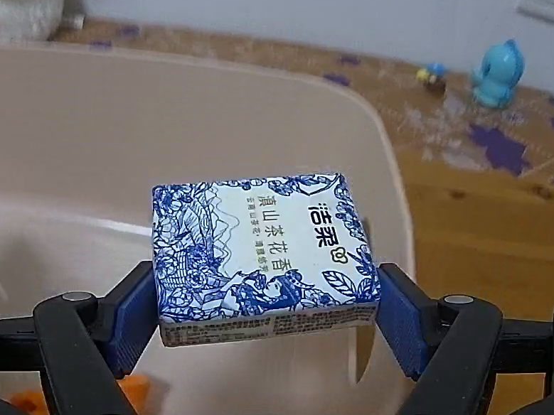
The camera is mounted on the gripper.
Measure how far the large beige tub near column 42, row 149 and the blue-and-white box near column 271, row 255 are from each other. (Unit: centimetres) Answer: 21.4
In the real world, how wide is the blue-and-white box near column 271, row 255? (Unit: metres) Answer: 0.056
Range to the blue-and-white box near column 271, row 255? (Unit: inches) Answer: 5.2
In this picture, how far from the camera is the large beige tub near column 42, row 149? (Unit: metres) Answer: 0.295
